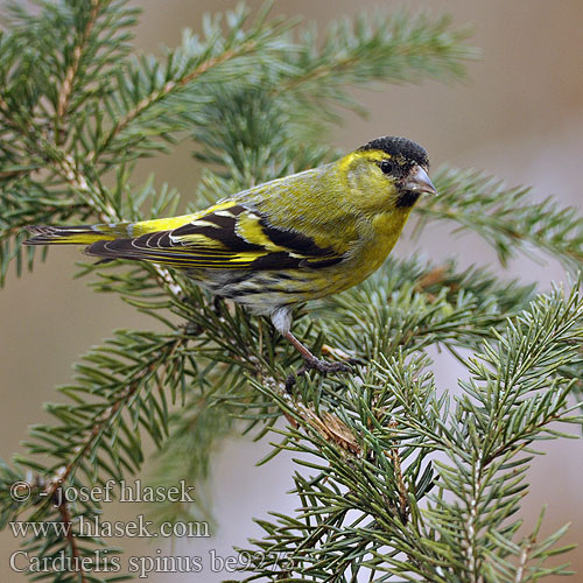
Please report the distance between the lens and the point at column 25, row 219.
(A) 0.252m (B) 0.549m
(A)
distance from the point at column 233, row 300 to the bird at column 279, row 234?
(A) 0.045m (B) 0.019m (C) 0.029m
(C)
How far away does the bird at column 279, row 234 sit from the point where this was shot?
(A) 0.275m (B) 1.034m (C) 0.533m (D) 0.141m
(A)
How far does the point at column 491, row 491 lie from the point of view of this shot?
(A) 0.172m (B) 0.097m
(A)
What's the distance between the point at column 491, row 491 and the point at column 496, row 447?
(A) 0.023m (B) 0.011m
(B)
State how much farther from the camera the point at column 233, row 300 is than the point at column 496, row 447.
(A) 0.122m (B) 0.321m (C) 0.198m (D) 0.075m
(D)
